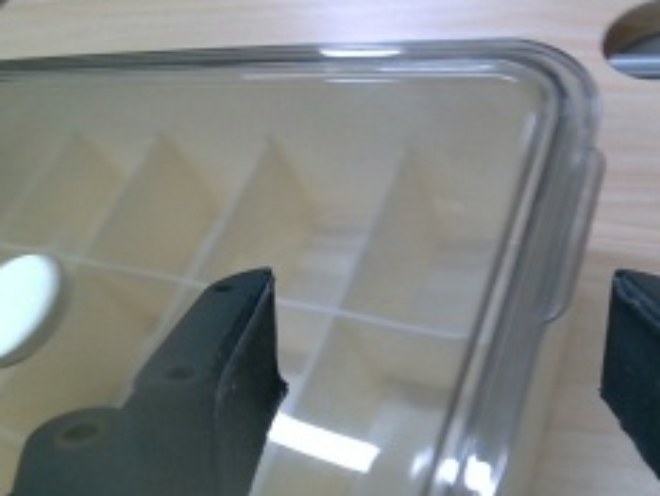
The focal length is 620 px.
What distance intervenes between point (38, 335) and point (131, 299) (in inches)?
2.02

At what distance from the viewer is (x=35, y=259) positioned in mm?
188

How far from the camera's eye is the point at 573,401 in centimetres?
18.2

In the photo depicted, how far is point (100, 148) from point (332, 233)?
0.118 metres

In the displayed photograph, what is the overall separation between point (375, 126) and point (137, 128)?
0.114 meters

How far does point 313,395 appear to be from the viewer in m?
0.172

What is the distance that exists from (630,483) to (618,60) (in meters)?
0.182

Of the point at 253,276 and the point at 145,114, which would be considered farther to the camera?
the point at 145,114

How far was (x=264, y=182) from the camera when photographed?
0.228m

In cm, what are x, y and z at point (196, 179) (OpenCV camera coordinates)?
(-5.5, -2.8, 26.8)

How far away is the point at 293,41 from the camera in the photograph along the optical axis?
35.4cm

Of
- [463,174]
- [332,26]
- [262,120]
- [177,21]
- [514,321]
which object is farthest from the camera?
[177,21]

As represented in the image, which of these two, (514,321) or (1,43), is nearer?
(514,321)

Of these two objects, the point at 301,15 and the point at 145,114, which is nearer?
the point at 145,114

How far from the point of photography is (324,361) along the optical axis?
0.570ft

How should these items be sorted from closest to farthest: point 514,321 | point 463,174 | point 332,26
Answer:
point 514,321 → point 463,174 → point 332,26

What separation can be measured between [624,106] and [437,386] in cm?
13.5

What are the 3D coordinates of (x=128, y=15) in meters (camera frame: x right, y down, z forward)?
(-0.141, -0.164, 0.457)

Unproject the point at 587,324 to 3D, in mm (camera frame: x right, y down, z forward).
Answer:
(84, 25, 193)

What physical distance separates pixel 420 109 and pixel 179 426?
0.139 m

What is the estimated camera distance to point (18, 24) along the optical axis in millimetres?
530

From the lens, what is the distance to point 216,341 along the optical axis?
7.9cm

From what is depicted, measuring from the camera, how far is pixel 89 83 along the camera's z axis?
25.5 cm
